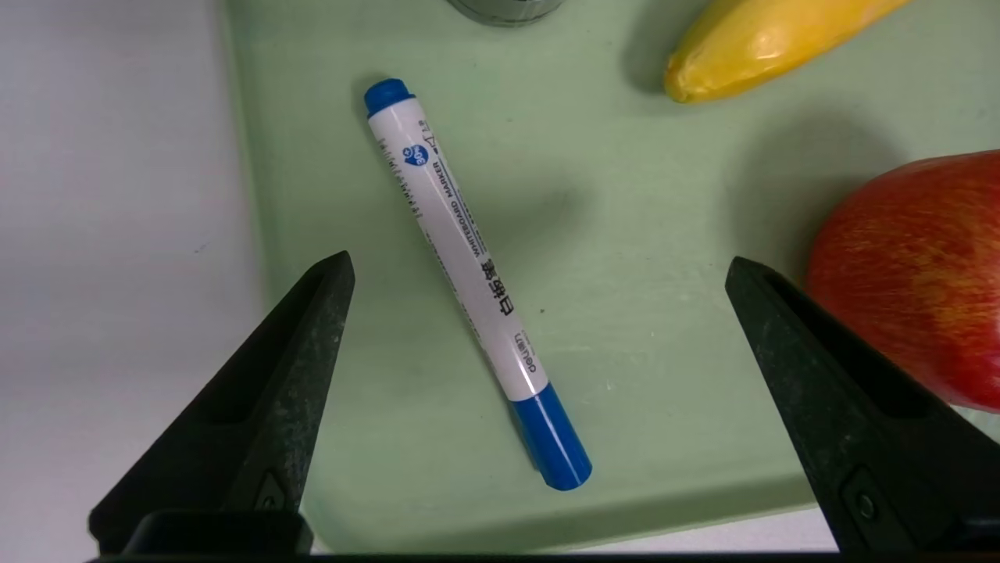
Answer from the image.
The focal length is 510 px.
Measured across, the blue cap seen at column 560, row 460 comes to 0.017 meters.
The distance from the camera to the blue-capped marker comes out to 0.148 meters.
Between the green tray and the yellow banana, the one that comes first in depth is the yellow banana.
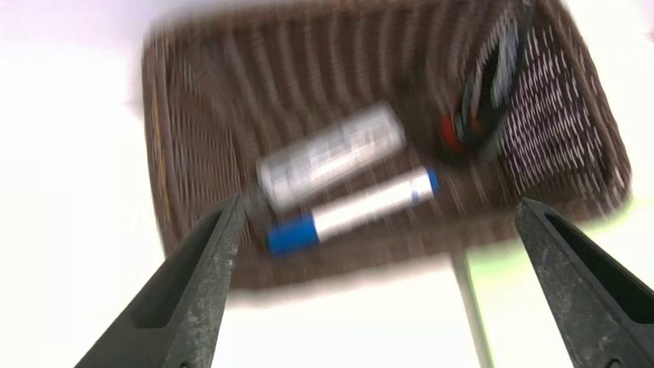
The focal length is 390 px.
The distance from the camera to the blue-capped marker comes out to 0.336 meters.
